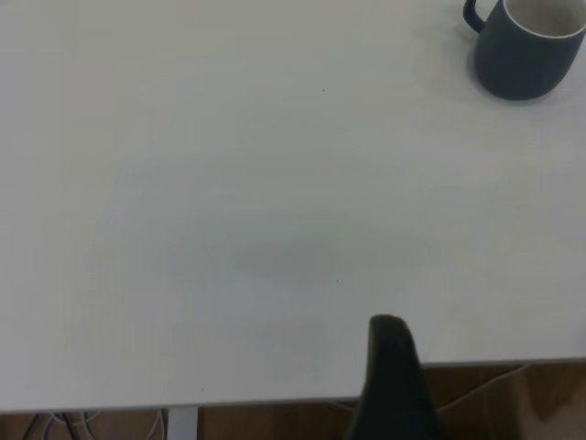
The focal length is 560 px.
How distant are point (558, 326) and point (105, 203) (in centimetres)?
40.9

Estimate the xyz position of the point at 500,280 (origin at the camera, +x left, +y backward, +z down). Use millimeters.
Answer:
(-174, -488, 47)

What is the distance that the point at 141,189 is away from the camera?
20.57 inches

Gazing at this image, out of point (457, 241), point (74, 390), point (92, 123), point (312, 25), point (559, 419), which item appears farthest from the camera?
point (559, 419)

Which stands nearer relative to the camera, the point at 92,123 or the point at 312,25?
the point at 92,123

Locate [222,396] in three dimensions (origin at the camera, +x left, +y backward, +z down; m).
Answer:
(0.060, -0.445, 0.134)

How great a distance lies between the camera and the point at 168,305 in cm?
47.6

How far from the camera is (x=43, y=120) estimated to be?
55.3cm

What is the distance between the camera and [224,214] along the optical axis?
513 millimetres

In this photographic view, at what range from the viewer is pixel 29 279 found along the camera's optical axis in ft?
1.59

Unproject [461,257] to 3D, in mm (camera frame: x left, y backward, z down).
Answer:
(-144, -498, 27)

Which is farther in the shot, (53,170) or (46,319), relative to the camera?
(53,170)

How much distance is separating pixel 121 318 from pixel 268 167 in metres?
0.19

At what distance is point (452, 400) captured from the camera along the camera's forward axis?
128.7 cm

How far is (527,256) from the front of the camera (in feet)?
1.64

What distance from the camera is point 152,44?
59.7 centimetres

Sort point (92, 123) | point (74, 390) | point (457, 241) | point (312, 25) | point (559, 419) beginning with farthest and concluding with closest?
point (559, 419), point (312, 25), point (92, 123), point (457, 241), point (74, 390)

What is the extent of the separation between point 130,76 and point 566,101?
0.44 m

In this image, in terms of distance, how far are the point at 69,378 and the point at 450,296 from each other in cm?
32.0

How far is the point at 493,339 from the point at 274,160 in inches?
9.92

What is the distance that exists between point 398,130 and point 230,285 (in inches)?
8.90

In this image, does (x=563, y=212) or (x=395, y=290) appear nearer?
(x=395, y=290)

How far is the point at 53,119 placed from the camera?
1.817 ft
